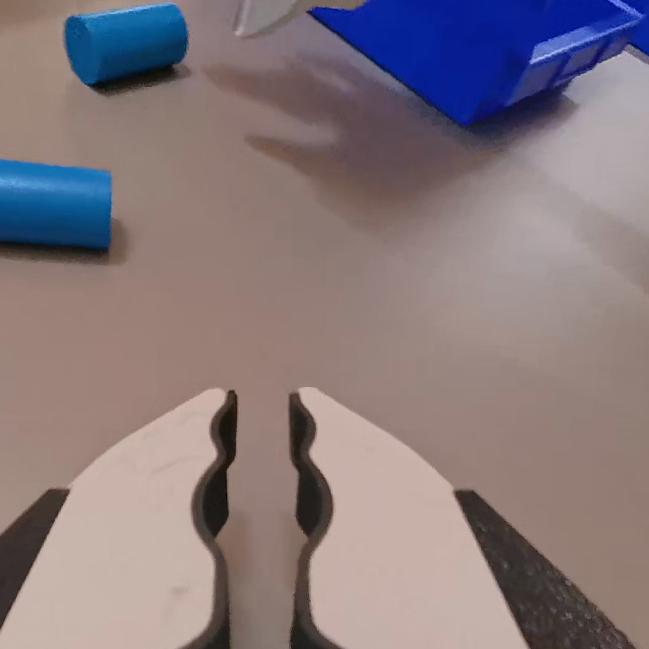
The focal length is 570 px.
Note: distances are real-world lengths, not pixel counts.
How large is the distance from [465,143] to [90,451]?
0.33 meters

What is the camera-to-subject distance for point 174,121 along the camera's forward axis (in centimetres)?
32.7

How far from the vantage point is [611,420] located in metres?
0.28

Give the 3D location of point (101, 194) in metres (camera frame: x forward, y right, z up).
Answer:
(0.226, -0.087, 0.047)

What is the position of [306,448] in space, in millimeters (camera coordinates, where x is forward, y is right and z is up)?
(101, -4, -24)

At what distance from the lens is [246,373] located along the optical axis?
0.23 m

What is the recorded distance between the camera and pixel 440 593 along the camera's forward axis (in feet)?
0.24

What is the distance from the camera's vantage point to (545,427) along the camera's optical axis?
0.26m

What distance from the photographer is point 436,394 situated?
253 mm

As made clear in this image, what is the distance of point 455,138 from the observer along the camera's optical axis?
416 mm

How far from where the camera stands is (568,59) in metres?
0.43

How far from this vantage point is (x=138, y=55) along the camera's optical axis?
327mm

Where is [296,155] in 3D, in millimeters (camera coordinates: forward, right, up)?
(344, -18, 88)
